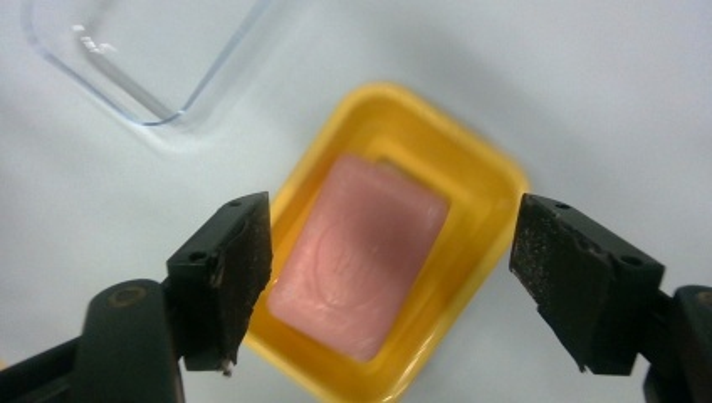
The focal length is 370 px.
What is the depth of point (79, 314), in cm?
20.0
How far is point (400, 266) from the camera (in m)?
0.148
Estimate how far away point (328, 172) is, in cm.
17.0
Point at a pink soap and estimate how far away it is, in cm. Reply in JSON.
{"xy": [376, 215], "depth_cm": 14.9}
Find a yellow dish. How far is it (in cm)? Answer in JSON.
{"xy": [383, 126], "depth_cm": 17.3}
